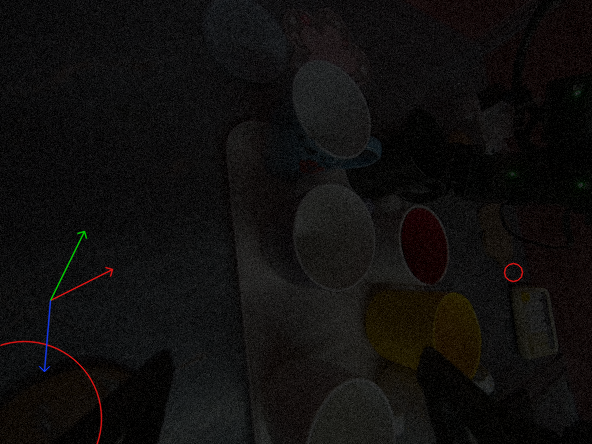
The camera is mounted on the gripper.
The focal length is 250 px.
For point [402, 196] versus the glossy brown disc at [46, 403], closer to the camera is the glossy brown disc at [46, 403].
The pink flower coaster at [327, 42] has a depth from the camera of 368 millimeters.
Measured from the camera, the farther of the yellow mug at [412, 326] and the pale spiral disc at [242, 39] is the pale spiral disc.
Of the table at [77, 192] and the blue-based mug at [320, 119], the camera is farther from the blue-based mug.
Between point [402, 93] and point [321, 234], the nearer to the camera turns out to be point [321, 234].
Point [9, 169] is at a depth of 187 millimeters.
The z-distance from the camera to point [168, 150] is 243 millimeters.
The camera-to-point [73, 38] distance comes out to 219 millimeters.
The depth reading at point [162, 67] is 252 millimeters.
